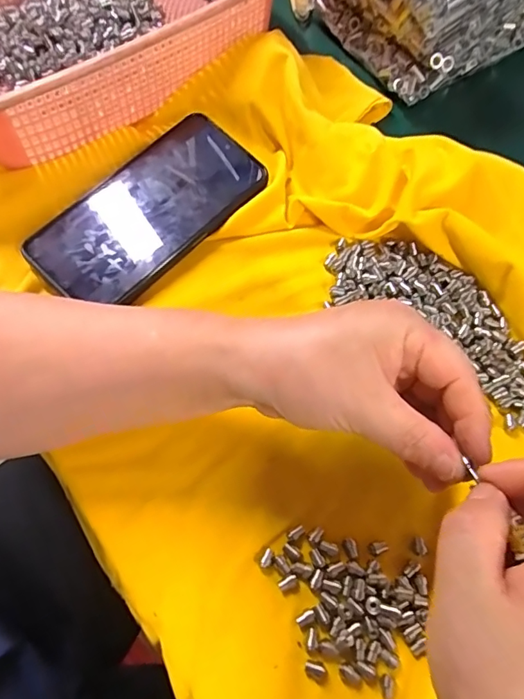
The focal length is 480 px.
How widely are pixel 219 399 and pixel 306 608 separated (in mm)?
120

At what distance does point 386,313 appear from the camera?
0.21 m

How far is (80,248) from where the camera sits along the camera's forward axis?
0.32 m

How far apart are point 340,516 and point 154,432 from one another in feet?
0.39

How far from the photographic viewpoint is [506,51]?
1.385 feet

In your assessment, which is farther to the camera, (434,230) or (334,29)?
(334,29)

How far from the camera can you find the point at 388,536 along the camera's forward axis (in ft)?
0.85

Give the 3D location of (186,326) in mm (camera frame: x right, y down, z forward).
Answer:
(-35, -10, 225)

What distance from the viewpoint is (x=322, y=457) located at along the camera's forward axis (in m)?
0.28

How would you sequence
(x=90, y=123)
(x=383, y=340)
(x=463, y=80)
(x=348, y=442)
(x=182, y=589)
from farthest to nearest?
(x=463, y=80), (x=90, y=123), (x=348, y=442), (x=182, y=589), (x=383, y=340)

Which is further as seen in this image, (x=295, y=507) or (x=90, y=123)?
(x=90, y=123)

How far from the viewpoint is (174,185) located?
34.2 centimetres

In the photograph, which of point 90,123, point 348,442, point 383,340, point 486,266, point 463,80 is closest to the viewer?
point 383,340

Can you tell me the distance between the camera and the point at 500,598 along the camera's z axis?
0.15 metres

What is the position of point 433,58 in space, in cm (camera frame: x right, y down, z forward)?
(12.8, -21.7, 37.2)

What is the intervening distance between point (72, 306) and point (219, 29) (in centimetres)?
23.9

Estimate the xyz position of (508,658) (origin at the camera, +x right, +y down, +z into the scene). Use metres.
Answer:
(0.077, 0.096, 0.142)

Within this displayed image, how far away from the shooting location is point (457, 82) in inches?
16.60

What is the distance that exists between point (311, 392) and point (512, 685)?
4.78 inches

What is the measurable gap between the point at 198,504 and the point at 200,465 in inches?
0.87

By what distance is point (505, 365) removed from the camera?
0.30 m
